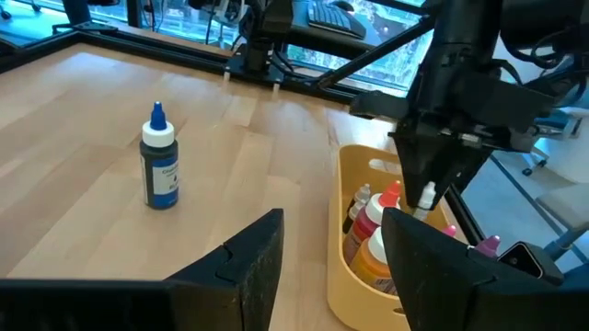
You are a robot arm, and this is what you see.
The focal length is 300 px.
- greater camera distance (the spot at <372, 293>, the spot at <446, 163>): The spot at <446, 163>.
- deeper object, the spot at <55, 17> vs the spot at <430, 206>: The spot at <55, 17>.
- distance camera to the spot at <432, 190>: 300mm.
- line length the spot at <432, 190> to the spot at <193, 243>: 249mm.
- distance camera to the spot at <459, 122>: 265mm.
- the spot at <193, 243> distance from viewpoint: 306mm.
